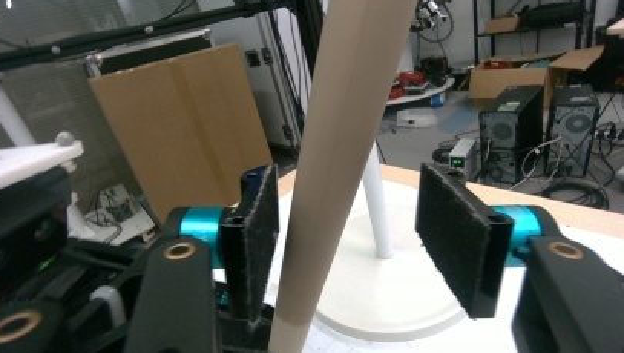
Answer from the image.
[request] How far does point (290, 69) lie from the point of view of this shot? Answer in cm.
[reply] approx. 128.2 cm
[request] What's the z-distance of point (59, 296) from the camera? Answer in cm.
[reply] approx. 13.2 cm
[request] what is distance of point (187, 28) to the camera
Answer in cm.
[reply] approx. 102.5 cm
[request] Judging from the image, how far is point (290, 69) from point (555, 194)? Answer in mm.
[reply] approx. 1261 mm
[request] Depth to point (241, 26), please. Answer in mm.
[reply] approx. 2012 mm
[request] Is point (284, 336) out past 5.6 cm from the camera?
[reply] yep
